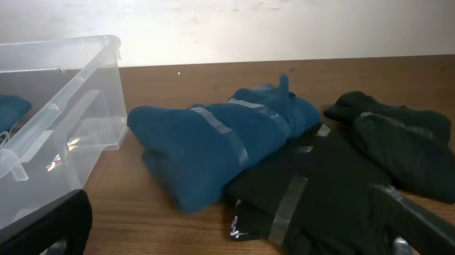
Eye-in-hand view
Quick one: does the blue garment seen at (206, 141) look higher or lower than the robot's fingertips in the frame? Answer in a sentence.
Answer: The blue garment seen at (206, 141) is higher in the frame.
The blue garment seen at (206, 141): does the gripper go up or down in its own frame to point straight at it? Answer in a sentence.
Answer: For pointing at the blue garment seen at (206, 141), the required vertical shift in the gripper's frame is down.
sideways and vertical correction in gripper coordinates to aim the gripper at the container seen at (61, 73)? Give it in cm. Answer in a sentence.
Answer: To center the container seen at (61, 73) on the tool axis, the gripper moves 23.2 centimeters to the left and 4.8 centimeters down.
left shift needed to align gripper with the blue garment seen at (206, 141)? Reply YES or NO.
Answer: YES
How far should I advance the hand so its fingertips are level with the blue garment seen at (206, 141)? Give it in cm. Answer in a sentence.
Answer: The forward distance from the fingertips along the gripper's axis to the blue garment seen at (206, 141) is 15.4 centimeters.
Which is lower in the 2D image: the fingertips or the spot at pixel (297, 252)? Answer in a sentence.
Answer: In the 2D image, the spot at pixel (297, 252) appears lower than the fingertips.
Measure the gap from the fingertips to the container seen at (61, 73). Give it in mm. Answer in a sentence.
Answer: The distance from the fingertips to the container seen at (61, 73) is 384 millimeters.
